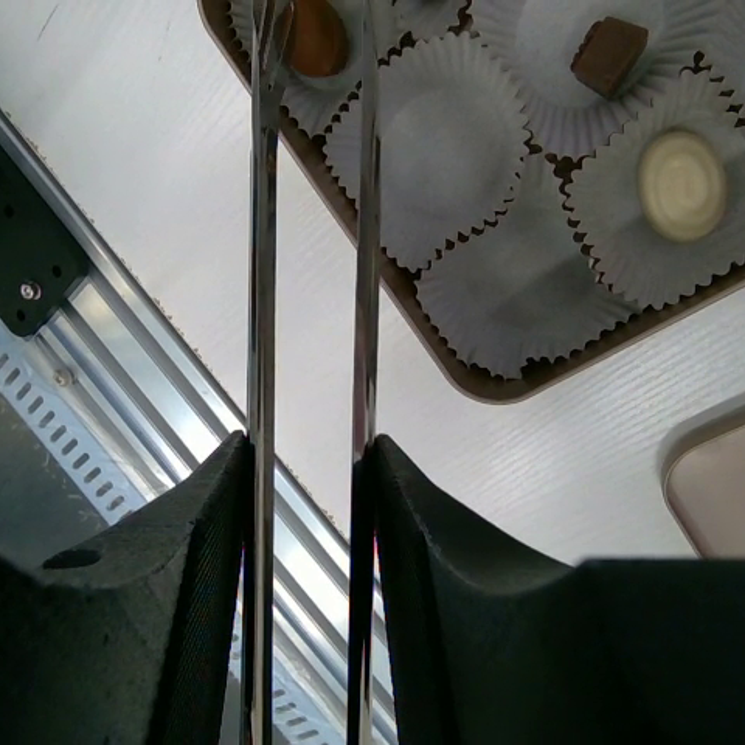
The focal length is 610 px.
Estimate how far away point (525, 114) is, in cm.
20.6
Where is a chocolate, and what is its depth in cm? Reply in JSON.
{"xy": [615, 45], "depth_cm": 19.1}
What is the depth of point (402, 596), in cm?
8.2
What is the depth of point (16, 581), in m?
0.040
